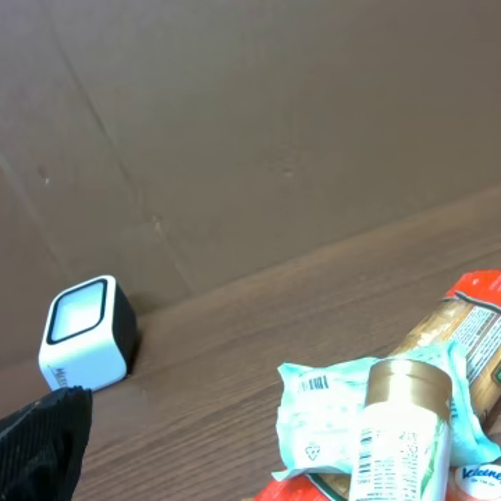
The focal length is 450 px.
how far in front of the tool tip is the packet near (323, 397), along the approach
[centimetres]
about 15.2cm
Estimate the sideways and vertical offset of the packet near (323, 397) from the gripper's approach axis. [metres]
0.011m to the right and 0.136m down
